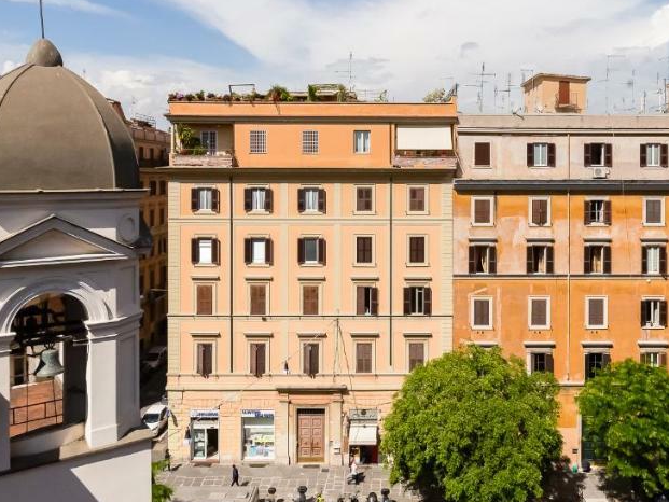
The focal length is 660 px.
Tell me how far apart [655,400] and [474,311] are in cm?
986

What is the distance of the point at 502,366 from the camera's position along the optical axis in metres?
28.5

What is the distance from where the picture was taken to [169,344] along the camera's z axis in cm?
3644

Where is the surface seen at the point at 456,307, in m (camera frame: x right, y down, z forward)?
(6.45, 2.91, 34.22)

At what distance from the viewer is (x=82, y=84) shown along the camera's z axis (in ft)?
36.6

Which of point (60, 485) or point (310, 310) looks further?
point (310, 310)

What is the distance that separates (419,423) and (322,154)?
48.5 feet

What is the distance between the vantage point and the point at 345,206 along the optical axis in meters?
34.5

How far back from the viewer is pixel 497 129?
33.0 metres

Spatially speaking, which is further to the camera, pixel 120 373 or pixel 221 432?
pixel 221 432

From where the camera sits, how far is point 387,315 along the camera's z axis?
34.7 m

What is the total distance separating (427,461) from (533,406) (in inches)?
197

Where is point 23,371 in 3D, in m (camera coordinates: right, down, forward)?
(-7.21, 2.75, 16.69)

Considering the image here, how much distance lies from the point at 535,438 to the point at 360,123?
17651 mm

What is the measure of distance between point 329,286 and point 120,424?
23.9 metres

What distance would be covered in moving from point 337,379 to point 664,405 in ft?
52.0

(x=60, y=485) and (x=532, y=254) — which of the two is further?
(x=532, y=254)

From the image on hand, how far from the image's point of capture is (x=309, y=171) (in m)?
34.3

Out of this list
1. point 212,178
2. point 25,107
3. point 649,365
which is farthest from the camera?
point 212,178

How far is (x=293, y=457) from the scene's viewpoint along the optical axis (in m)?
36.1

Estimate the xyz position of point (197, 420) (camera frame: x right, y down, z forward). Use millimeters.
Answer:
(-6970, 8764, 36389)

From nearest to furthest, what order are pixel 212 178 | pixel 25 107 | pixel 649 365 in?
pixel 25 107 < pixel 649 365 < pixel 212 178

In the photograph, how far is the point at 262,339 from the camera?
35.5m
